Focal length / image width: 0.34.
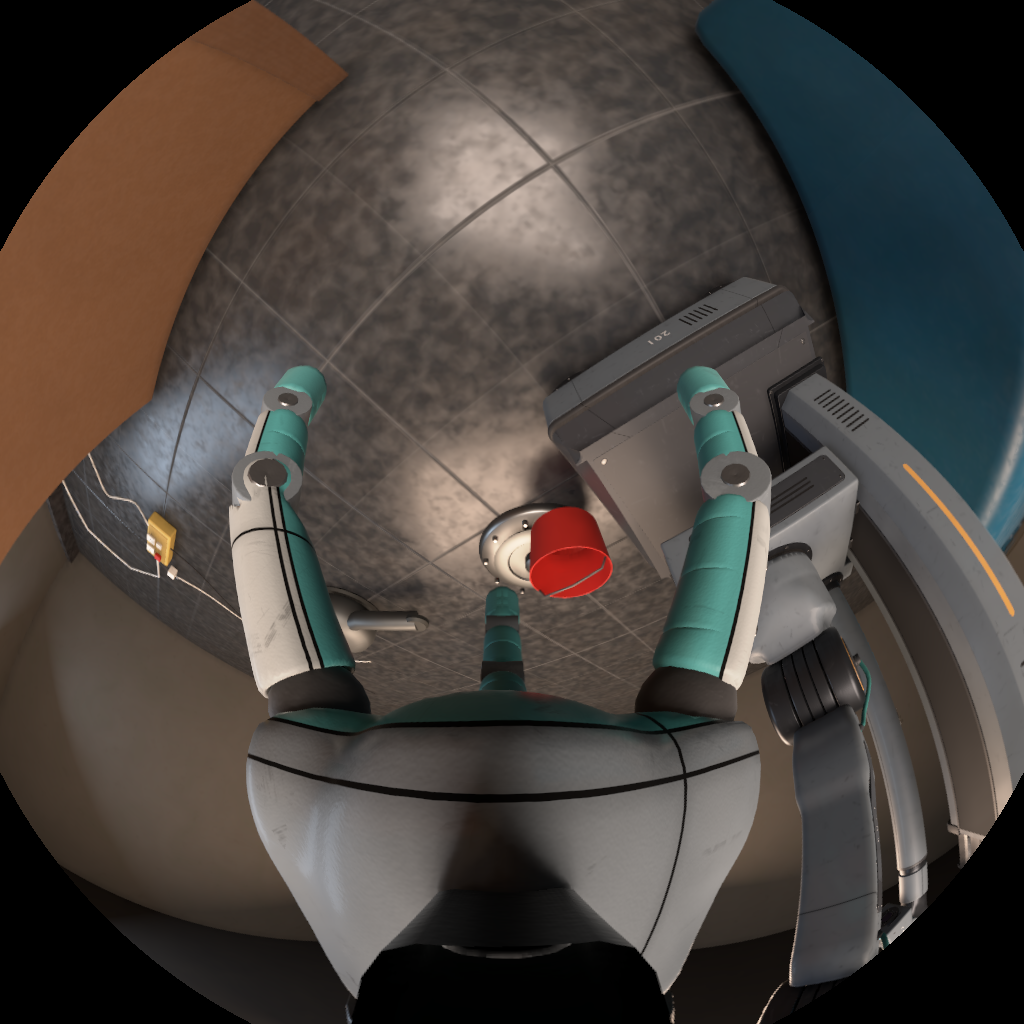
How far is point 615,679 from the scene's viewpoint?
72.62 inches

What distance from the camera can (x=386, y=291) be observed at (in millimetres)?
544

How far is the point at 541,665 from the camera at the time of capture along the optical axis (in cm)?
162.8

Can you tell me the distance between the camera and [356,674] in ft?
5.83

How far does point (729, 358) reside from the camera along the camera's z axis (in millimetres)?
414

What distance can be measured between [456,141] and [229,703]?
3.44 m

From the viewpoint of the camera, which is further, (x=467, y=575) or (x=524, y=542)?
(x=467, y=575)

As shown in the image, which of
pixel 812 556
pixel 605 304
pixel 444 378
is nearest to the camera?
pixel 812 556

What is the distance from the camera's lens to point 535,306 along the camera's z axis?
581mm

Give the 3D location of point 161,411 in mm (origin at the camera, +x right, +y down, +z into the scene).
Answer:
(-1062, -305, 629)

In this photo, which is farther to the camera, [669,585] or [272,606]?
[669,585]

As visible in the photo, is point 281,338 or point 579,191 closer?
point 579,191

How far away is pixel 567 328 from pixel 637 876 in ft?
2.36

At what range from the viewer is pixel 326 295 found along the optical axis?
0.53 meters

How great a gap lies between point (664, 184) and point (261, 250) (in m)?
0.81

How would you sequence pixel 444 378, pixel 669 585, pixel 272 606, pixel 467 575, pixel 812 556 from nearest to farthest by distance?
pixel 272 606 < pixel 812 556 < pixel 444 378 < pixel 467 575 < pixel 669 585

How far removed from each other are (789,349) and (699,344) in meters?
0.15

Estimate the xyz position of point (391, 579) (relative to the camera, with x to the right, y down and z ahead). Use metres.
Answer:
(-0.414, 0.232, 1.127)

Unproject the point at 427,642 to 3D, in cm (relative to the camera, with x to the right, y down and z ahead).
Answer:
(-37.8, 58.3, 144.2)

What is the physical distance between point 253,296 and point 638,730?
0.89 metres

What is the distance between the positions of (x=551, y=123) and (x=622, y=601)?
1422 mm

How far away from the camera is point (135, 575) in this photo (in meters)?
1.23

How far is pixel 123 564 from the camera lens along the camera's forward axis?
1160 millimetres
